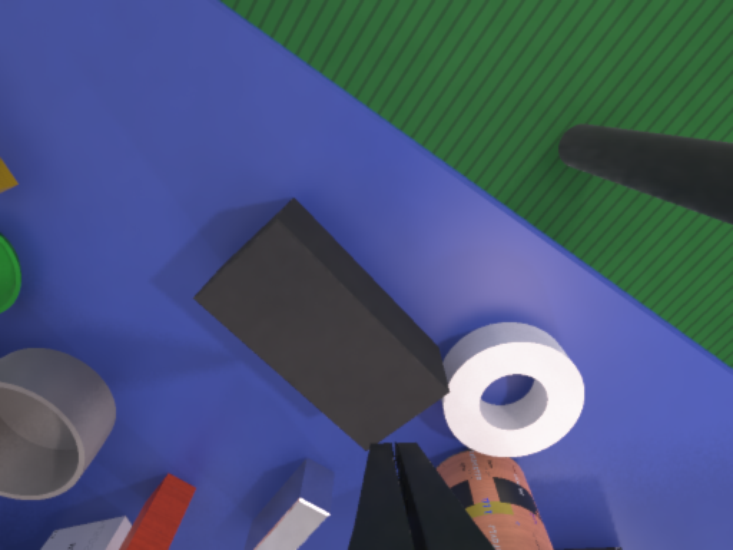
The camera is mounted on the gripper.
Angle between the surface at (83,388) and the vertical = 4°
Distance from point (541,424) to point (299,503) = 12 cm
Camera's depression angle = 69°
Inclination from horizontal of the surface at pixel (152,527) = 90°
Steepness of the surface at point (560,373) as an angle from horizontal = 0°
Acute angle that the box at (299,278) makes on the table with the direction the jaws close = 48°
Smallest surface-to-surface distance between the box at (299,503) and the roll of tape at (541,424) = 7 cm
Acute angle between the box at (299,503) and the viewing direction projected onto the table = 33°
